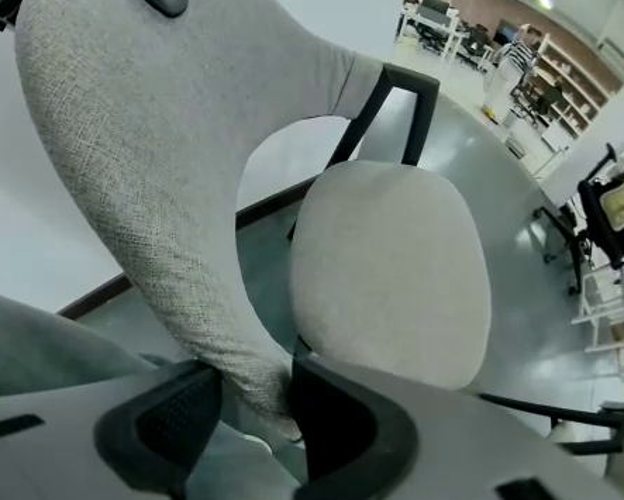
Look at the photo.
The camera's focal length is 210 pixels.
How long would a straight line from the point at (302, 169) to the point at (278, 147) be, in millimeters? ~172 millimeters.
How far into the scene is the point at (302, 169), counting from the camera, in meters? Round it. ~0.77 meters.
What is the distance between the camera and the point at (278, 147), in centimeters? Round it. ~61 centimeters.
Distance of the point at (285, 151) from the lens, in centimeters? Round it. ~64 centimeters.
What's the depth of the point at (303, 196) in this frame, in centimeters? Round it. ~90 centimeters.
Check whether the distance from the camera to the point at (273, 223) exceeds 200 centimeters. No.
